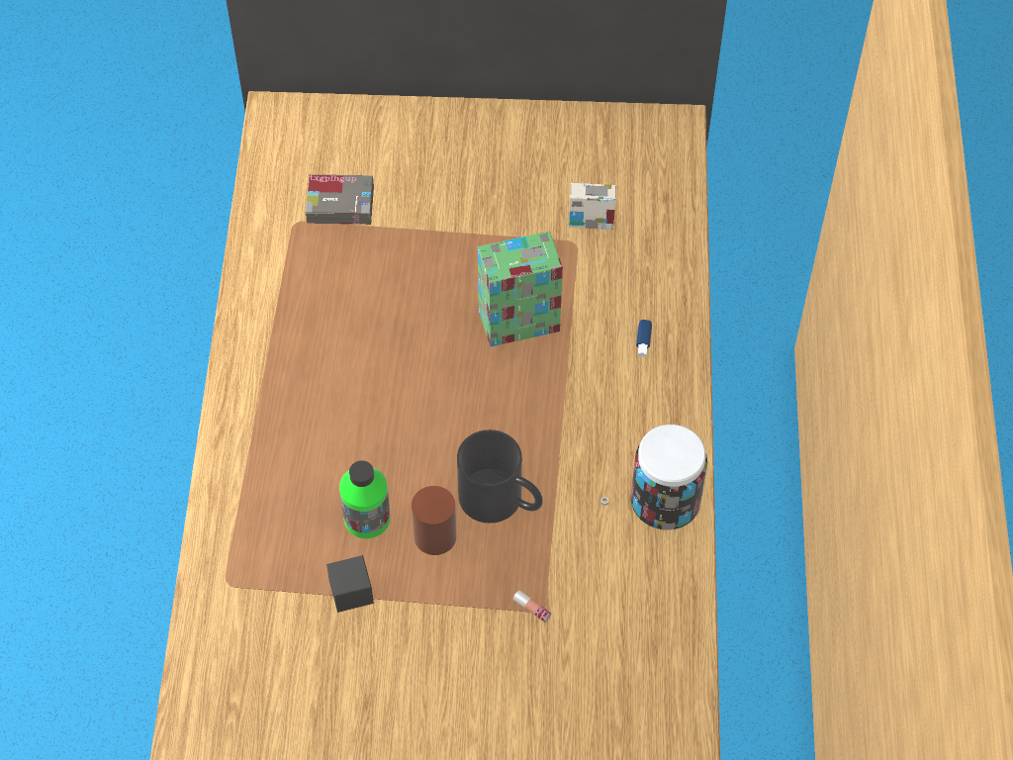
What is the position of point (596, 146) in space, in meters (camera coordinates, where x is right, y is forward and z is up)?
(0.130, 2.792, 0.337)

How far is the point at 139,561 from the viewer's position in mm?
3165

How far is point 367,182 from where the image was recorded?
107.07 inches

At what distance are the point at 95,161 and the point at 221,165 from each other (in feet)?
0.777

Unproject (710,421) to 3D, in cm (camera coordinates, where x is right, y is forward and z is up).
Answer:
(26.9, 253.9, -5.4)

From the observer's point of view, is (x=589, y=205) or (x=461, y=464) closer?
(x=461, y=464)

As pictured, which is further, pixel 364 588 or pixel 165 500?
pixel 165 500

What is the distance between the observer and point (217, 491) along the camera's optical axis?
8.136ft

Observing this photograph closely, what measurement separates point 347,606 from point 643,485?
15.51 inches

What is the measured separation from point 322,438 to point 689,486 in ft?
1.620

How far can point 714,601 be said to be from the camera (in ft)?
7.860

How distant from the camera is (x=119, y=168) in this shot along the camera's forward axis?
142.31 inches

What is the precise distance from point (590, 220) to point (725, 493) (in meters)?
0.726

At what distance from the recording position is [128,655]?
3.074m

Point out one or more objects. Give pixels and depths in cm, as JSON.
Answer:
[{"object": "plug", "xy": [643, 336], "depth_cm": 259.7}, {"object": "jar", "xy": [669, 477], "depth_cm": 235.0}]

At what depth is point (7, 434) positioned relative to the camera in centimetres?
329.7

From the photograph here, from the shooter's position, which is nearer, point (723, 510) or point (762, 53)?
point (723, 510)

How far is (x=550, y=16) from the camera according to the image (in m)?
2.692
